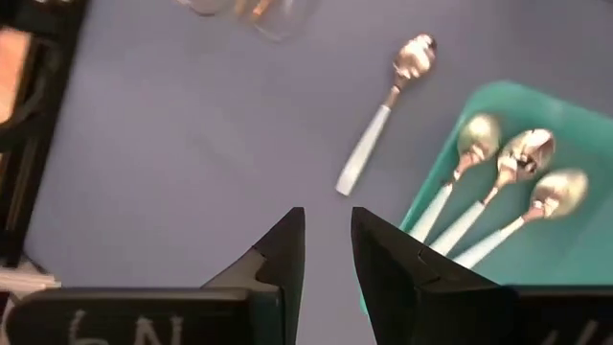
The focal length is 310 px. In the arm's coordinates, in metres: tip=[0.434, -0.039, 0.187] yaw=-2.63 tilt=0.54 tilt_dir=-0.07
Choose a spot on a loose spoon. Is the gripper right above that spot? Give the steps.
Loose spoon: pixel (383, 120)
Spot straight below the gripper: (411, 178)
Error right in the picture ≈ -0.023 m
Error up in the picture ≈ 0.051 m
Picture right, in the arm's axes = (cos(yaw), sin(yaw)) = (cos(-2.63), sin(-2.63)) = (-0.872, -0.490)
Picture up, in the arm's axes = (-sin(yaw), cos(yaw)) = (0.490, -0.872)
Move = error right × picture right + error up × picture up = -0.023 × (-0.872, -0.490) + 0.051 × (0.490, -0.872) = (0.045, -0.033) m
New position = tip + move = (0.434, -0.039) + (0.045, -0.033) = (0.479, -0.072) m
Distance to move = √(0.045² + (-0.033)²) = 0.056 m
Lined up (within 0.02 m)? 0.056 ≥ 0.02, so no
